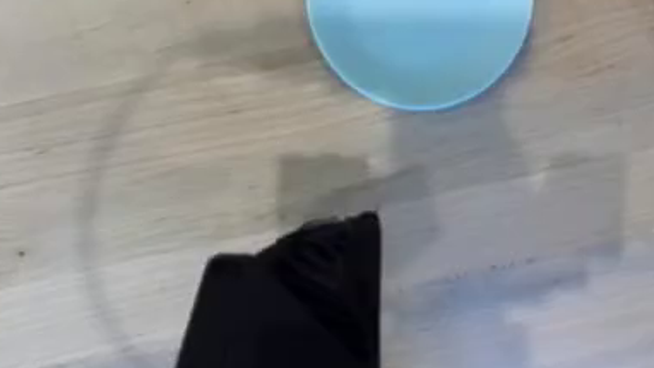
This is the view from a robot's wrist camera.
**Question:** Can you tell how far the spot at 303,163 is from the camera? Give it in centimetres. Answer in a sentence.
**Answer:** The estimated depth of the spot at 303,163 from the camera is 33.1 centimeters.

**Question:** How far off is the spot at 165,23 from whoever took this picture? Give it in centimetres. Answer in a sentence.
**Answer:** The distance between the lens and the spot at 165,23 is 32.3 centimeters.

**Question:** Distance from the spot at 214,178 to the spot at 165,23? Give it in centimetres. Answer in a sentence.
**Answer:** The spot at 165,23 and the spot at 214,178 sit about 8.3 centimeters from each other.

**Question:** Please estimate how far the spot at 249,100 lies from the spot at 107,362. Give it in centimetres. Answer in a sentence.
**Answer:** Measured in 3D, the distance from the spot at 249,100 to the spot at 107,362 is 16.1 centimeters.

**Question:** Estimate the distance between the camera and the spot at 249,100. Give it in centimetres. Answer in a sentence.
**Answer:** The estimated depth of the spot at 249,100 from the camera is 32.7 centimeters.

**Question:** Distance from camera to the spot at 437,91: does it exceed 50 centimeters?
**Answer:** no

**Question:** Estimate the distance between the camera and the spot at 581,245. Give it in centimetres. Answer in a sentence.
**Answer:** Seen from the camera, the spot at 581,245 lies at a depth of 33.4 centimeters.

